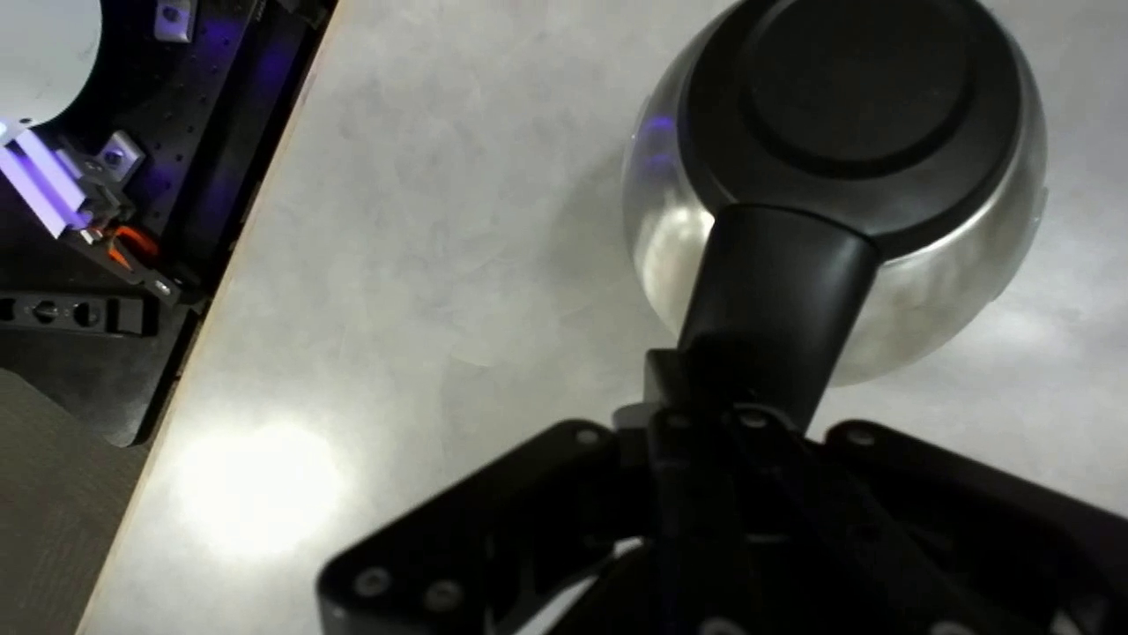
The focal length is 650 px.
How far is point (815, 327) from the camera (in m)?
0.16
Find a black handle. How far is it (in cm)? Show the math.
Position in the image: (789, 267)
Edge pixels: (699, 273), (846, 338)
Apparent size = √((846 − 699)² + (338 − 273)²) = 161 px
Physical size ≈ 4.1 cm
Depth = focal length × physical size ÷ apparent size = 650 × 4.1 ÷ 161 = 16.6 cm
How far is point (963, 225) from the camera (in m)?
0.16
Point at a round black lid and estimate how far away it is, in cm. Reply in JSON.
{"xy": [848, 122], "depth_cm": 16.5}
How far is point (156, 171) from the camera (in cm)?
52.5
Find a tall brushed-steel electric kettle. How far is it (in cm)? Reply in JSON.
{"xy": [835, 161], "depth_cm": 16.5}
